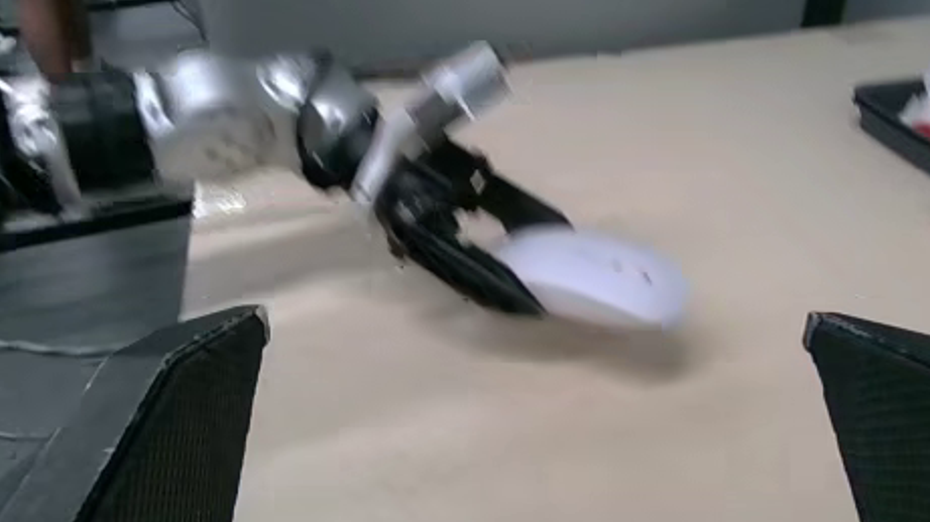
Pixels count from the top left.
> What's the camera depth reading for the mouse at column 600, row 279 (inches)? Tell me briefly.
It's about 15.5 inches away.
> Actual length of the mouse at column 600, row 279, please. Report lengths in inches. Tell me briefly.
Around 3.6 inches, longest side.
